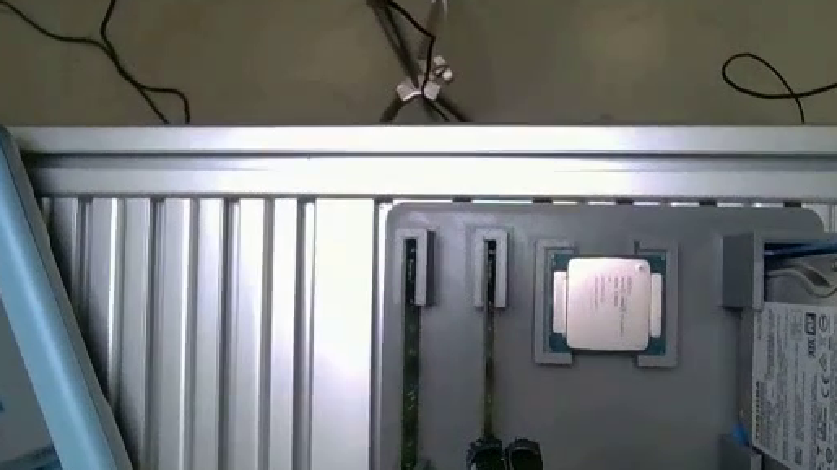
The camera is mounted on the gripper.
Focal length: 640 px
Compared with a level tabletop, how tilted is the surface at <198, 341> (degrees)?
0°

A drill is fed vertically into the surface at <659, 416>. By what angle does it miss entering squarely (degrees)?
0°

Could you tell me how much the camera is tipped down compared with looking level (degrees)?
82°

